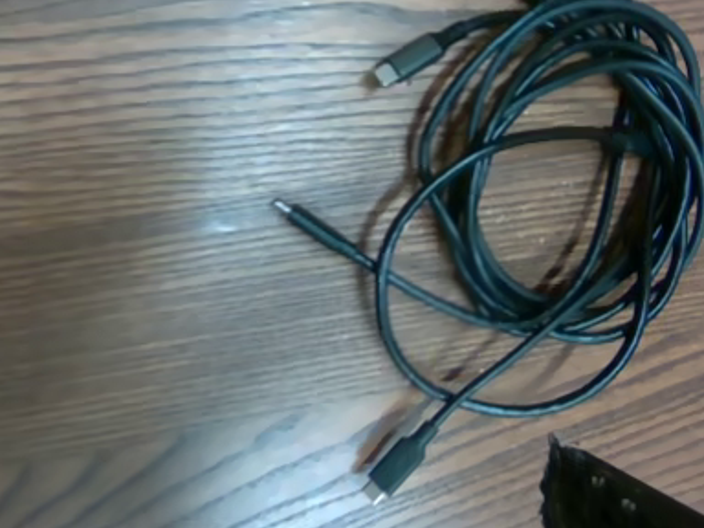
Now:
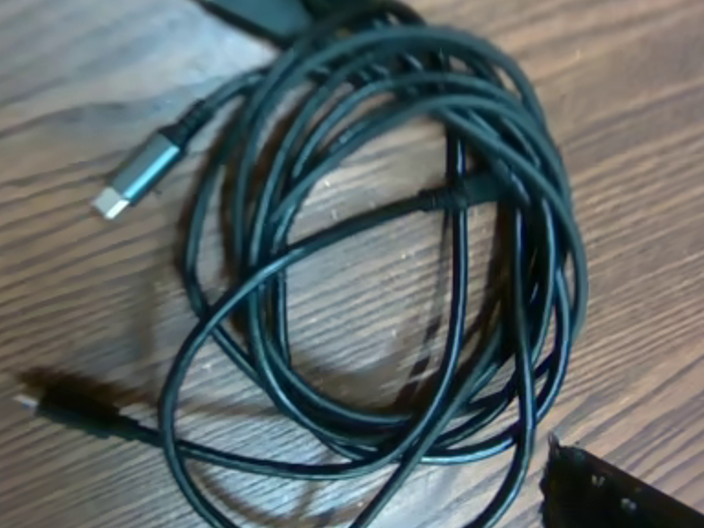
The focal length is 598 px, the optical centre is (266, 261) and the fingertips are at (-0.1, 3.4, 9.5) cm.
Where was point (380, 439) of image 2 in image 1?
[522, 308]
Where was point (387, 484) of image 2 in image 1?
[515, 350]
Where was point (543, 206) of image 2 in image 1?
[685, 162]
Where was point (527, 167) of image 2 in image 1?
[679, 126]
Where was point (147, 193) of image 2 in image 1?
[409, 77]
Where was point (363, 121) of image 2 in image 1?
[566, 69]
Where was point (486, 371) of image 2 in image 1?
[606, 285]
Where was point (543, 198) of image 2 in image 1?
[686, 156]
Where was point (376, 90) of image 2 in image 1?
[582, 48]
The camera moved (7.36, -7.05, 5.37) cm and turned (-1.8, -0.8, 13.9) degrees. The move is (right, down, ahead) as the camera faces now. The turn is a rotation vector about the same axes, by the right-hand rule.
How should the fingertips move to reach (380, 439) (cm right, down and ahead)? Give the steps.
In image 1: (522, 308)
Lens distortion: small
Corrected for the turn = (522, 308) rotated by (1.8, 0.8, -13.9) degrees = (533, 225)
Parallax in y = 225 - 439 = -214 px
Pixels from centre = 225 - 261 = -36 px
Depth = (focal length * move down - pixels from centre * move ahead) / parallax = (598 * (-7.05) - (-36) * 5.37) / (-214) = (-4215.9 - (-193.32)) / (-214) = -4022.58 / (-214) = 18.8 cm
Right of the camera = (x - centre x) * depth / focal length = (380 - 266) * 18.8 / 598 = 3.6 cm
Down from the camera = (y - centre y) * depth / focal length = (439 - 261) * 18.8 / 598 = 5.6 cm
From the fingertips = (right, down, depth) - fingertips = (3.6, 5.6, 18.8) - (-0.1, 3.4, 9.5) = (3.7, 2.2, 9.3) cm
Is that point where the fingertips would close? no
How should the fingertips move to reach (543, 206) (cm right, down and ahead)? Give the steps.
In image 1: (685, 162)
Lens distortion: small
Corrected for the turn = (685, 162) rotated by (1.8, 0.8, -13.9) degrees = (662, 41)
Parallax in y = 41 - 206 = -165 px
Pixels from centre = 41 - 261 = -220 px
Depth = (focal length * move down - pixels from centre * move ahead) / parallax = (598 * (-7.05) - (-220) * 5.37) / (-165) = (-4215.9 - (-1181.4)) / (-165) = -3034.5 / (-165) = 18.4 cm
Right of the camera = (x - centre x) * depth / focal length = (543 - 266) * 18.4 / 598 = 8.5 cm
Down from the camera = (y - centre y) * depth / focal length = (206 - 261) * 18.4 / 598 = -1.7 cm
From the fingertips = (right, down, depth) - fingertips = (8.5, -1.7, 18.4) - (-0.1, 3.4, 9.5) = (8.6, -5.1, 8.9) cm
Is that point where the fingertips would close? no
